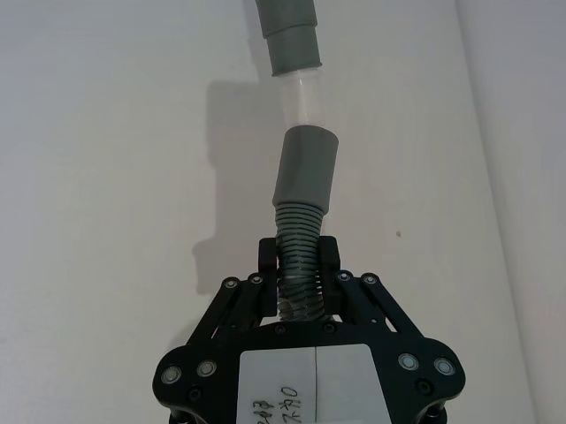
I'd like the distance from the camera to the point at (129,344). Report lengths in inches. Roughly 7.6 in
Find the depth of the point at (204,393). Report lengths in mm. Roughly 95 mm
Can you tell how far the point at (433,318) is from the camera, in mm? Roughly 272 mm
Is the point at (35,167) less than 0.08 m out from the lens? No
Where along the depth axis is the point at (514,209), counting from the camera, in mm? Roughly 324 mm
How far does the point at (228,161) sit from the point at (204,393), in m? Roughly 0.159 m
